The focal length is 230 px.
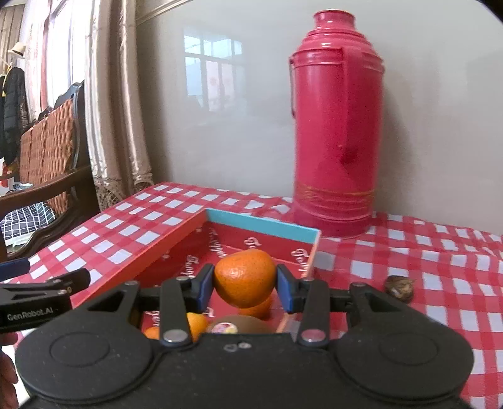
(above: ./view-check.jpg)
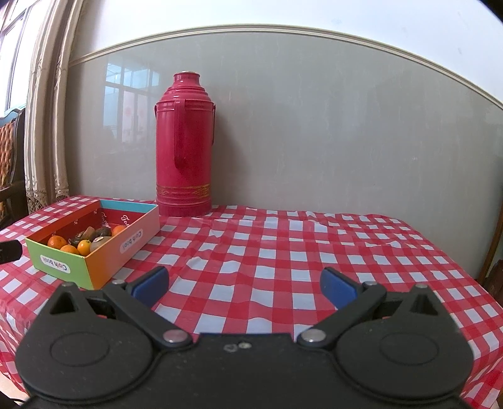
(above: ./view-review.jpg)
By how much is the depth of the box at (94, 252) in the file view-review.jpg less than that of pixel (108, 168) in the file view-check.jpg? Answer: 32.6 cm
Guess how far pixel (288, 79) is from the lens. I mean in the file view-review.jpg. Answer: 57.6 cm
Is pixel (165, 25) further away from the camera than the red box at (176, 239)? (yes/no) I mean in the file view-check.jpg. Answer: Yes
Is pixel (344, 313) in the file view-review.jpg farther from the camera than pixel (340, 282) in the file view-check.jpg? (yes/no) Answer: No
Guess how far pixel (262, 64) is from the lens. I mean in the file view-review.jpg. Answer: 57.0 cm
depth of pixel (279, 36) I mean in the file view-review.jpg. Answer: 53.5 cm
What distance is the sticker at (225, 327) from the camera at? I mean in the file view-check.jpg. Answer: 17.0 cm
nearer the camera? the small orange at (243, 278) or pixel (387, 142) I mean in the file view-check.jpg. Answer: The small orange at (243, 278)
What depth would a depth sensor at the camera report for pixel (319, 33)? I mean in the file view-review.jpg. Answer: 51.2 cm
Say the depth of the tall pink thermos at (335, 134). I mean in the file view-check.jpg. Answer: 28.9 cm
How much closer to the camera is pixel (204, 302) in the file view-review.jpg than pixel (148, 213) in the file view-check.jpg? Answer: 18.0 cm
